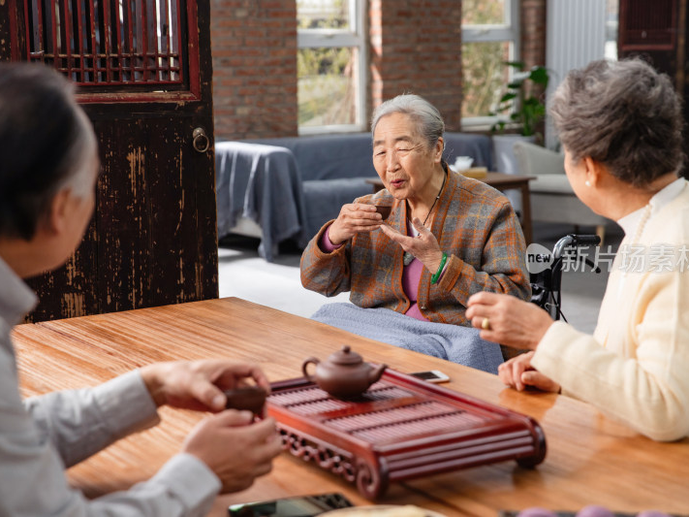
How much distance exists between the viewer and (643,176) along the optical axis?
61.4 inches

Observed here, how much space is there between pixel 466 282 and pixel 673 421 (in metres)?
1.13

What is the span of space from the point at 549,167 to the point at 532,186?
48 centimetres

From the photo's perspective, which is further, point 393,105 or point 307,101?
point 307,101

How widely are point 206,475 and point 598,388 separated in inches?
25.4

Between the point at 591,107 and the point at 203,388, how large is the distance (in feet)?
2.48

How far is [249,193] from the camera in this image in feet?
23.5

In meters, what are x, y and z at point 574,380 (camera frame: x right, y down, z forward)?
(0.35, 0.19, 1.48)

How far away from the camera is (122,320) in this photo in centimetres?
245

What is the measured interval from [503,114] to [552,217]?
2.39 meters

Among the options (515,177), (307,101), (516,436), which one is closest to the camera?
(516,436)

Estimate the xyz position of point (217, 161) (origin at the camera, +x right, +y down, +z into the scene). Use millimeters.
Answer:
(-979, -748, 7415)

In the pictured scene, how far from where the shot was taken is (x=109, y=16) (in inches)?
120

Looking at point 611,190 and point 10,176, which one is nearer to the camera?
point 10,176

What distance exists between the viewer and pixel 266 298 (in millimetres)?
5707

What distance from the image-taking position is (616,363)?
57.6 inches

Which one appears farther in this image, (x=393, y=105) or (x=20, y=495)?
(x=393, y=105)

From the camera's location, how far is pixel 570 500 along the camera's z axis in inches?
49.8

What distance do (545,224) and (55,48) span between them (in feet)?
20.9

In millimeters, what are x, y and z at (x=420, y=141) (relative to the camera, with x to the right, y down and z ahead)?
(218, -338, 2764)

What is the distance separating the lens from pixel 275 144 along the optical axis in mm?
8122

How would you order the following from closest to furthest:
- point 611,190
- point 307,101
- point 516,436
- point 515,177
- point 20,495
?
point 20,495 < point 516,436 < point 611,190 < point 515,177 < point 307,101

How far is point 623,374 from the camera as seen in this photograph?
1450 mm
